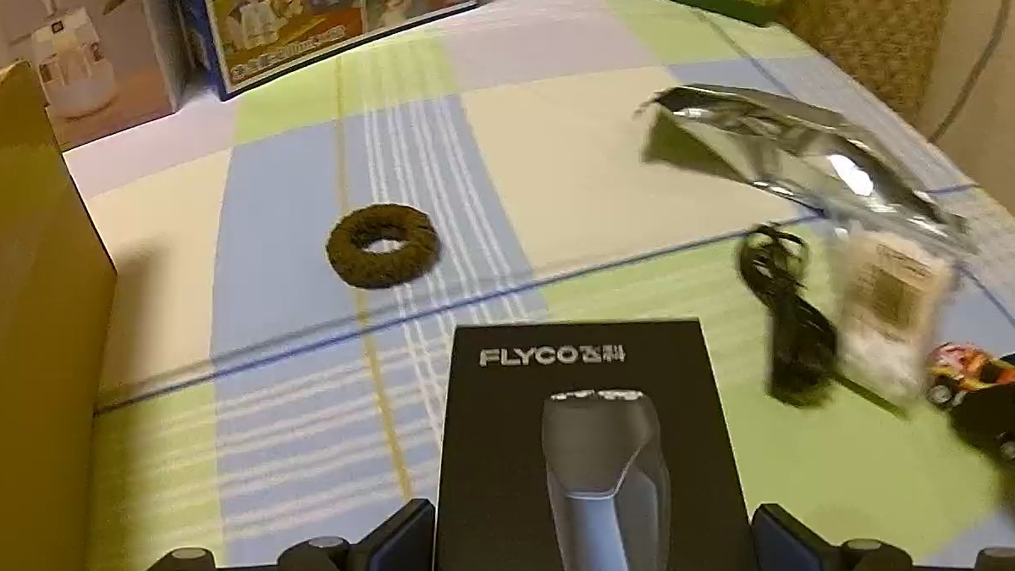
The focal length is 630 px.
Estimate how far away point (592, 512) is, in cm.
13.5
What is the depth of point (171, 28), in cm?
32.0
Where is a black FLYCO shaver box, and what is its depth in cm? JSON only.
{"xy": [593, 535], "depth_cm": 13.2}
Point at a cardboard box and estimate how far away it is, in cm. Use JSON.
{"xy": [103, 47], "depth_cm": 27.9}
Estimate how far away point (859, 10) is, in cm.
69.3
